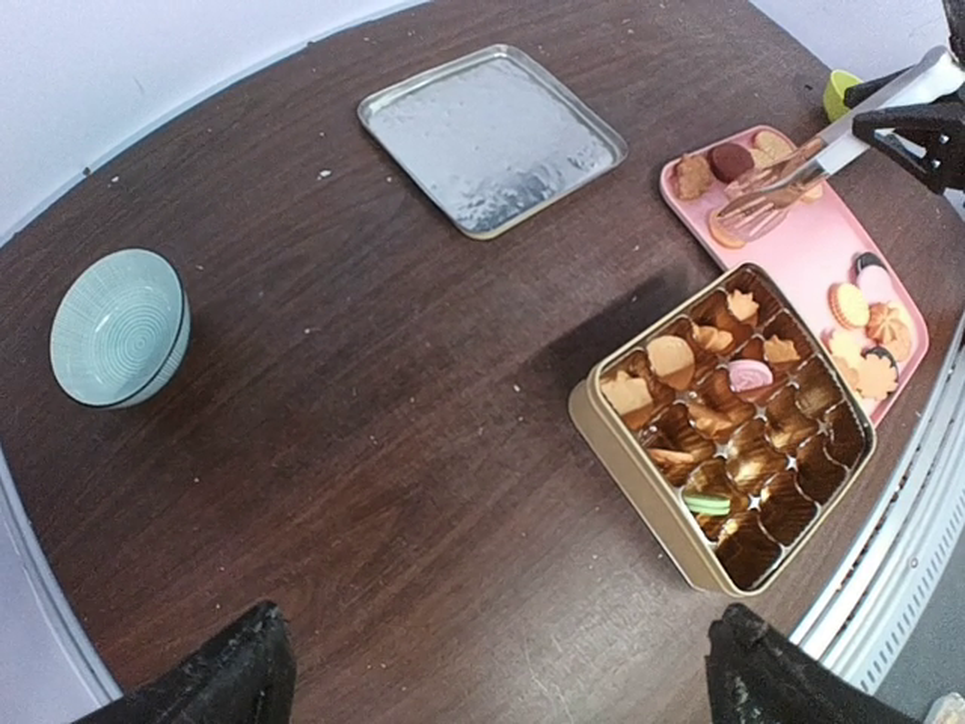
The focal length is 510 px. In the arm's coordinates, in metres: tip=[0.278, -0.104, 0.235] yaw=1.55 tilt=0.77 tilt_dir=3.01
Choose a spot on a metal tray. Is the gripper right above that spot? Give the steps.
Metal tray: pixel (484, 128)
Going straight down, the gripper lands at: (460, 577)
Error right in the image ≈ 0.008 m
Error up in the image ≈ 0.363 m
Image right, in the arm's axes = (cos(yaw), sin(yaw)) = (cos(1.55), sin(1.55)) = (0.021, 1.000)
Image up, in the arm's axes = (-sin(yaw), cos(yaw)) = (-1.000, 0.021)
Move = error right × image right + error up × image up = 0.008 × (0.021, 1.000) + 0.363 × (-1.000, 0.021) = (-0.363, 0.016) m
Target = tip + move = (0.278, -0.104) + (-0.363, 0.016) = (-0.085, -0.088) m
Length of the move = √((-0.363)² + 0.016²) = 0.363 m
Lined up (within 0.02 m)? 0.363 ≥ 0.02, so no
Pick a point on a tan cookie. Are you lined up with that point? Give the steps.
Tan cookie: pixel (691, 172)
Going straight down, the gripper lands at: (460, 577)
Error right in the image ≈ 0.196 m
Error up in the image ≈ 0.333 m
Image right, in the arm's axes = (cos(yaw), sin(yaw)) = (cos(1.55), sin(1.55)) = (0.021, 1.000)
Image up, in the arm's axes = (-sin(yaw), cos(yaw)) = (-1.000, 0.021)
Move = error right × image right + error up × image up = 0.196 × (0.021, 1.000) + 0.333 × (-1.000, 0.021) = (-0.329, 0.203) m
Target = tip + move = (0.278, -0.104) + (-0.329, 0.203) = (-0.051, 0.099) m
Length of the move = √((-0.329)² + 0.203²) = 0.387 m
Lined up (within 0.02 m)? 0.387 ≥ 0.02, so no
